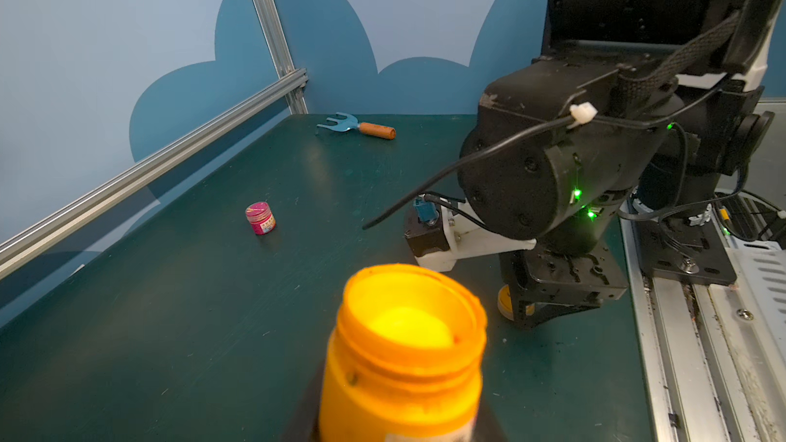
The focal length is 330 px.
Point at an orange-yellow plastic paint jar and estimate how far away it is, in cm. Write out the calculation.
Location: (375, 360)
Edges: (327, 350), (480, 363)
Apparent size = √((480 − 327)² + (363 − 350)²) = 154 px
Physical size ≈ 2.9 cm
Depth = focal length × physical size ÷ apparent size = 330 × 2.9 ÷ 154 = 6.2 cm
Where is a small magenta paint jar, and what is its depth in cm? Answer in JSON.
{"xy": [261, 220], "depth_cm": 45.9}
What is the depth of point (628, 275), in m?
0.32
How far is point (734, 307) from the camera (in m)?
0.28
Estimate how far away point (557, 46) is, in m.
0.20
